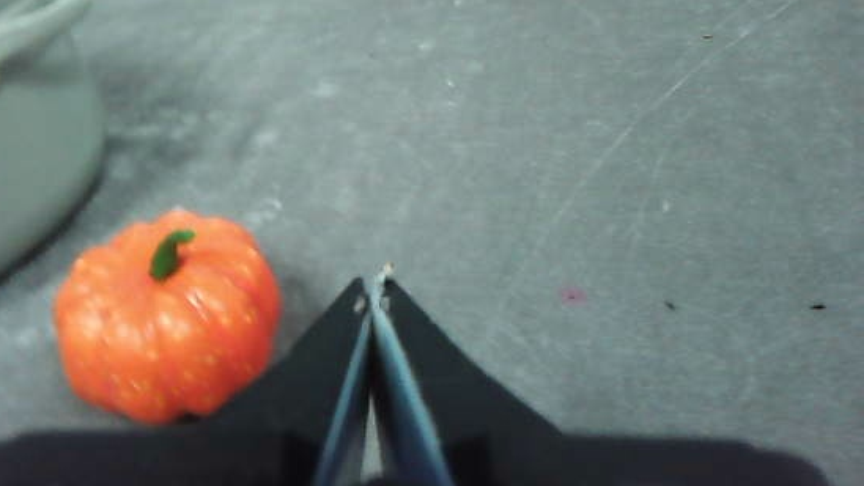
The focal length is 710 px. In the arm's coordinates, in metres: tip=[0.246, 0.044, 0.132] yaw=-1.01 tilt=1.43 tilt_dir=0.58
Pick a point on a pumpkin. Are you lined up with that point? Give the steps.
Pumpkin: pixel (169, 320)
Going straight down, the gripper lands: below the image
Error right in the image ~ -0.079 m
Error up in the image ~ 0.083 m
Image right, in the arm's axes = (cos(yaw), sin(yaw)) = (cos(-1.01), sin(-1.01)) = (0.532, -0.847)
Image up, in the arm's axes = (-sin(yaw), cos(yaw)) = (0.847, 0.532)
Move = error right * image right + error up * image up = -0.079 * (0.532, -0.847) + 0.083 * (0.847, 0.532) = (0.028, 0.111) m
New position = tip + move = (0.246, 0.044) + (0.028, 0.111) = (0.274, 0.155) m
Distance to move = sqrt(0.028**2 + 0.111**2) = 0.114 m
Lined up (within 0.02 m)? 0.114 >= 0.02, so no
